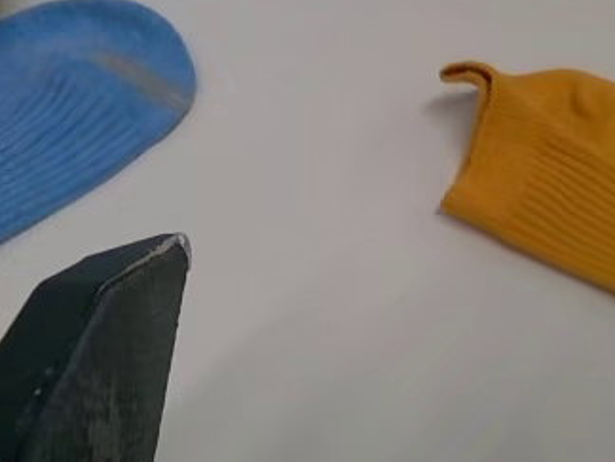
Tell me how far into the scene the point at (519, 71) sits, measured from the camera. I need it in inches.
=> 10.3 in
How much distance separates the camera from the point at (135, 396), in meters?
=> 0.083 m
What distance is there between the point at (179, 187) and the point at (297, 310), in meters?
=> 0.055 m
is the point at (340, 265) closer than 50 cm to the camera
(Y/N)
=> Y
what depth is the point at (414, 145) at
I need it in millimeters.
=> 235 mm
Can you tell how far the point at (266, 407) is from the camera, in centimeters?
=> 17.2 cm
